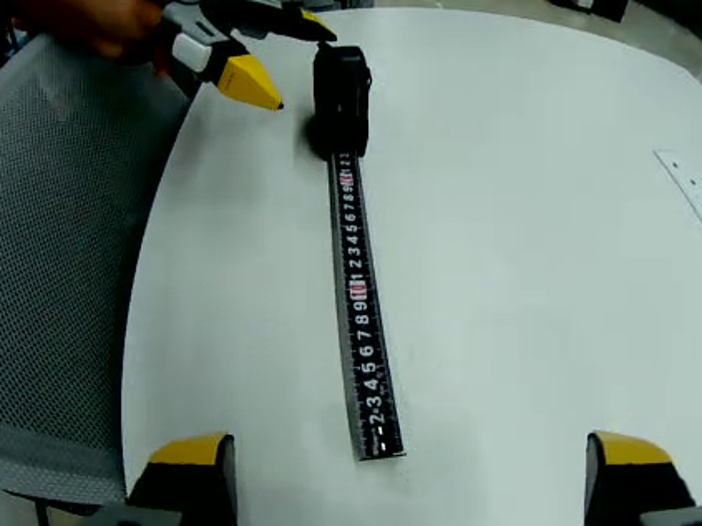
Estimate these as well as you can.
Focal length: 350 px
The z-distance from the camera to the spot at <684, 228> is 24.5 centimeters.
The real-world distance between the spot at <493, 501> and the spot at <254, 291> is approximately 20.4 centimeters.
Looking through the camera, the spot at <561, 443> is about 16.6 centimeters away.
The distance from the camera to the spot at <344, 380> is 20.1 centimeters.
Of the pair the spot at <226, 271> and the spot at <493, 501>, the one farther out is the spot at <226, 271>.
The camera sees the spot at <254, 291> at a depth of 23.8 centimeters.
